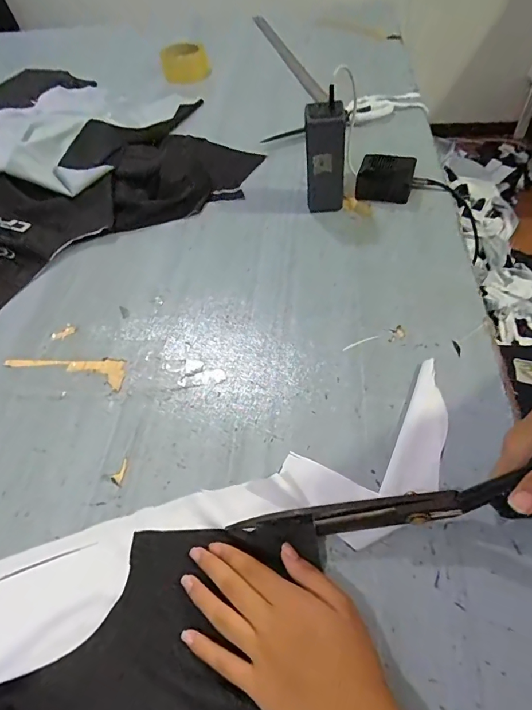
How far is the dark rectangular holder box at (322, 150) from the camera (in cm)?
57.1
